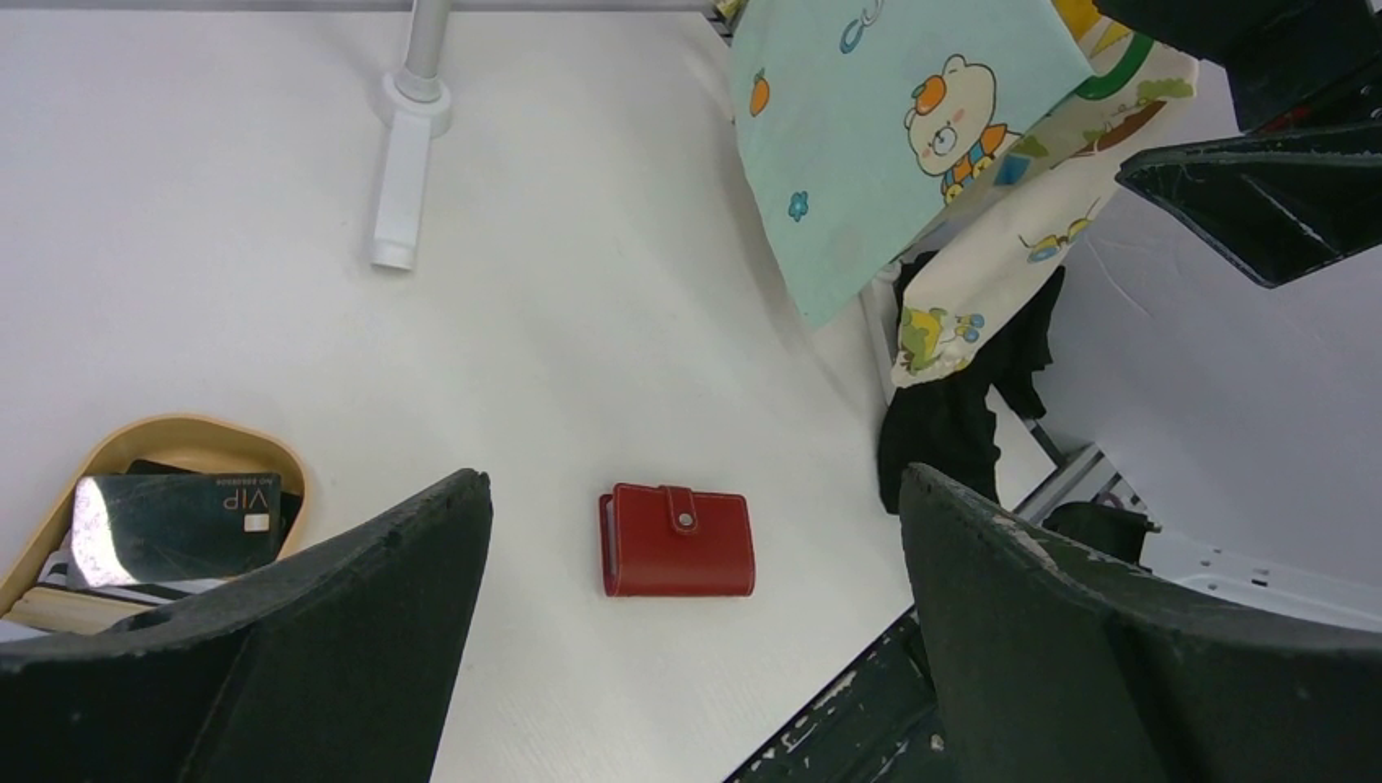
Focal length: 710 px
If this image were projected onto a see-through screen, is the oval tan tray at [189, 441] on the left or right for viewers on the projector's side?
Left
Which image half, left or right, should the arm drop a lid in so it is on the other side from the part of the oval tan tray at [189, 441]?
Right
